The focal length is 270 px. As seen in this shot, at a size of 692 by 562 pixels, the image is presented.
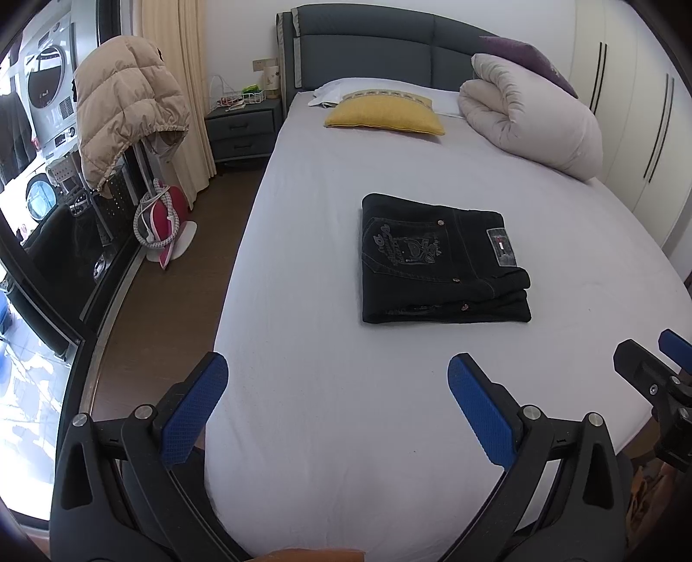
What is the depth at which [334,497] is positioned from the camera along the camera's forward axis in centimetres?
17.0

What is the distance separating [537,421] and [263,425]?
0.22m

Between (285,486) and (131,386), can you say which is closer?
(285,486)

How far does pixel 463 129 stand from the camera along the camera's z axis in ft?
2.95

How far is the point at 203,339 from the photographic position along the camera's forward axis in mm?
910

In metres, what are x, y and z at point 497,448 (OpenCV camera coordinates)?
(0.050, 0.052, 0.061)

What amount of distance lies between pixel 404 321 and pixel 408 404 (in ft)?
0.31

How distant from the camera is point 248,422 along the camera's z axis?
21.2 cm

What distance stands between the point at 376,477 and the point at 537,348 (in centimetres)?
24.6

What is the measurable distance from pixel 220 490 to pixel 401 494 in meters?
0.16

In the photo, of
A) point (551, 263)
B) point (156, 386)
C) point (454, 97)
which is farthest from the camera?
point (454, 97)

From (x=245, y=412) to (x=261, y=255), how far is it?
0.701 feet

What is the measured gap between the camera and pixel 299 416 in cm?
22.0

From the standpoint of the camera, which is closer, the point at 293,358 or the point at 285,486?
the point at 285,486

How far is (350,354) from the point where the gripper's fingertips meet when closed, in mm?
139

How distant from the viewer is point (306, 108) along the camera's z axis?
3.267 ft

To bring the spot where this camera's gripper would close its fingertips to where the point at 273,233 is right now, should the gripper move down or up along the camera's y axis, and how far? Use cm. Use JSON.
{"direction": "up", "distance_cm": 11.0}

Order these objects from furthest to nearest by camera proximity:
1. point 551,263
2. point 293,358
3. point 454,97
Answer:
point 454,97
point 551,263
point 293,358

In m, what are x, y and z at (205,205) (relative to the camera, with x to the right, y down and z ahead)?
(-0.845, -0.484, 1.456)

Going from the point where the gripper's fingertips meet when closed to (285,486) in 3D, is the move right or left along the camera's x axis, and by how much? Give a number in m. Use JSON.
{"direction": "left", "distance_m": 0.047}

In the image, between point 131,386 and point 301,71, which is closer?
point 131,386

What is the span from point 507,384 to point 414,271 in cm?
17.7

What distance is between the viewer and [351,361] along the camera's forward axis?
259 millimetres

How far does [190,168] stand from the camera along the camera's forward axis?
1137mm

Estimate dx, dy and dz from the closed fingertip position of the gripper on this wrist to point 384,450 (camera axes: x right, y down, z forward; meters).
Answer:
(0.039, 0.114, 0.069)

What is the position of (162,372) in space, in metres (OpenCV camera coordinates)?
(-0.682, 0.342, 0.810)

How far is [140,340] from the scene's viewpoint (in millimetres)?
880
